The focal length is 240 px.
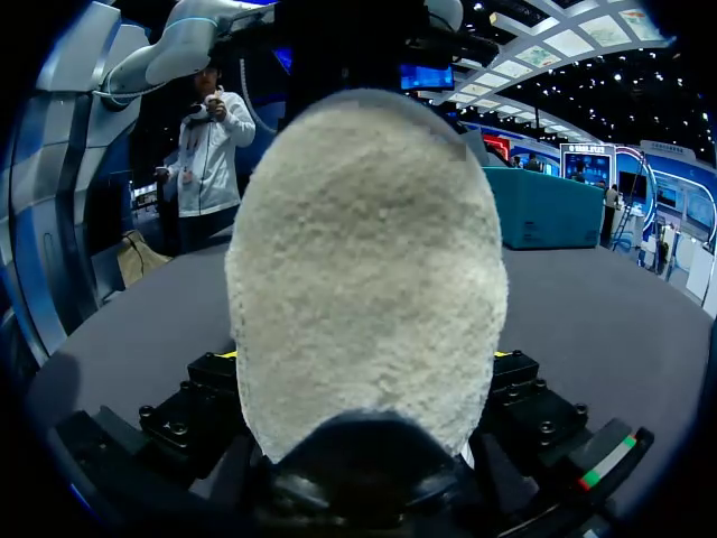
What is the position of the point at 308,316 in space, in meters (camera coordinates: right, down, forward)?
(-0.011, 0.012, 0.046)

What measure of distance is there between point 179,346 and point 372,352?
0.610ft

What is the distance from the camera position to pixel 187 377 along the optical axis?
0.373ft

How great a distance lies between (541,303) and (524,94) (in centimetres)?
677.0

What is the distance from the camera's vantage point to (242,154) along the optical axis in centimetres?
225.1

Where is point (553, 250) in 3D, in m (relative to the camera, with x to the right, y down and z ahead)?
(0.364, -0.015, 0.347)

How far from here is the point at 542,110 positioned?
13.196ft

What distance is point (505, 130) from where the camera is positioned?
4.719m

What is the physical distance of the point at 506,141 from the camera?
435.4 centimetres

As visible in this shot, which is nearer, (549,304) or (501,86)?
(549,304)

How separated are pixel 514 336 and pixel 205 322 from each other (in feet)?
0.865

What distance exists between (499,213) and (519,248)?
8.1cm

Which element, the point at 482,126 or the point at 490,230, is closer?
the point at 490,230

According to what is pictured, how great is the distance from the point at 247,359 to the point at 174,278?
0.320 meters

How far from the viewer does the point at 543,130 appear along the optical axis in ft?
14.737

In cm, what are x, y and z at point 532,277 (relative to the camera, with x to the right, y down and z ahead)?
(21.8, 2.4, 25.0)

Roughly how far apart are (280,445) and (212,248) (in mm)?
437

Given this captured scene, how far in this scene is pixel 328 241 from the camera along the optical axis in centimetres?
4.6

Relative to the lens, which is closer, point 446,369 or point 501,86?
point 446,369

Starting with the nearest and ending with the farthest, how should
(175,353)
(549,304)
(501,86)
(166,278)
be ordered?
(175,353)
(549,304)
(166,278)
(501,86)

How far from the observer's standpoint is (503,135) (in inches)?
186.38

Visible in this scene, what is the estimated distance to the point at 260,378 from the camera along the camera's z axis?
48mm

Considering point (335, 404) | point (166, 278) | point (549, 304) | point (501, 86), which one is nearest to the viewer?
point (335, 404)
